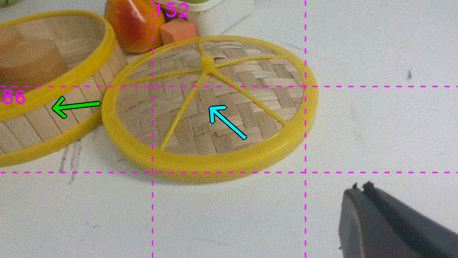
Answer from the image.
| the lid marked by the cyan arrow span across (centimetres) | 20.8 |
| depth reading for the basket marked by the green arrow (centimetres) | 31.9 |
